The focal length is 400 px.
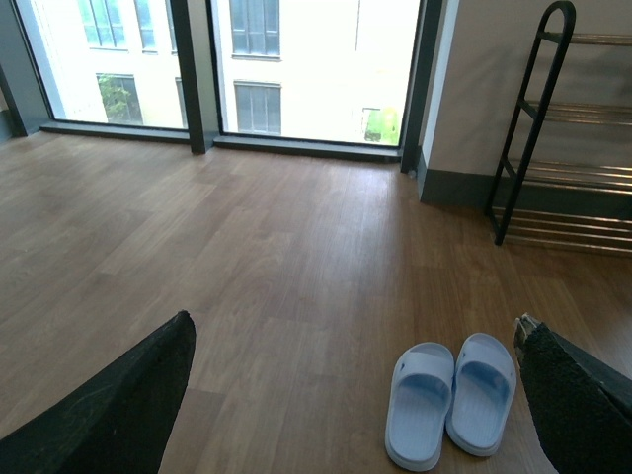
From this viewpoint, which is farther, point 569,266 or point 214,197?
point 214,197

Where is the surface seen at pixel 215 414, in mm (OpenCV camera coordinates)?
(-159, 276, 628)

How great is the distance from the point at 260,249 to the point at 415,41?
0.918 m

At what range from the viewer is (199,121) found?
1579 mm

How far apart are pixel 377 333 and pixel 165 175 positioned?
3.310 ft

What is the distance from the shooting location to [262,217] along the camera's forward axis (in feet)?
3.814

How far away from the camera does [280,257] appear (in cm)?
99.1

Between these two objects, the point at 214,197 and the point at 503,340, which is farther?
the point at 214,197

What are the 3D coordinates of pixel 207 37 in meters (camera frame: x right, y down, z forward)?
(-0.418, -0.797, 1.524)

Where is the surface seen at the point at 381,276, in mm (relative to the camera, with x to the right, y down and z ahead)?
(156, 82, 927)

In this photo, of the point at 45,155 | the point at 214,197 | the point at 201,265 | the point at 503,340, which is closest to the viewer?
the point at 503,340

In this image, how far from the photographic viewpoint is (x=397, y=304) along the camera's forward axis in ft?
2.781

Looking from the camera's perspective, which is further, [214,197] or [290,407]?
[214,197]

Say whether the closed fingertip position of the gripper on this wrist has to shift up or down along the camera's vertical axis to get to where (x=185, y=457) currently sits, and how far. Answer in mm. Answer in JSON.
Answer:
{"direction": "down", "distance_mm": 294}

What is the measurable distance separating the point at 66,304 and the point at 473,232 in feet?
3.351

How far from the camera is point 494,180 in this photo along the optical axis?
117.1cm

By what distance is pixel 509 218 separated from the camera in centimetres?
101.6

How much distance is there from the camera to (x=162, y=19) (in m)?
1.595

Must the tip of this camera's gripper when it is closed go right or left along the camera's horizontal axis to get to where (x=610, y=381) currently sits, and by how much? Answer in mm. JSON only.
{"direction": "right", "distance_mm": 46}

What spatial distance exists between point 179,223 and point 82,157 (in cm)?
73.3

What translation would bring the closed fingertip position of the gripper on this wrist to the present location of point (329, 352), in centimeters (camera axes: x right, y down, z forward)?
(1.7, 18.4, 63.5)

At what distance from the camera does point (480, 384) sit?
65.2 centimetres

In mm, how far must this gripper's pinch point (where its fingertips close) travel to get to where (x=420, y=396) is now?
592

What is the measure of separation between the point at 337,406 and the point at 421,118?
106.3 centimetres

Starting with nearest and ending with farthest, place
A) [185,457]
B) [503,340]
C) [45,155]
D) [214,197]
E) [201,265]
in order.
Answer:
[185,457] → [503,340] → [201,265] → [214,197] → [45,155]

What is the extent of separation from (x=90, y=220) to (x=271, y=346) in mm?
738

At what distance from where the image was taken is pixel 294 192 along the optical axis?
51.28 inches
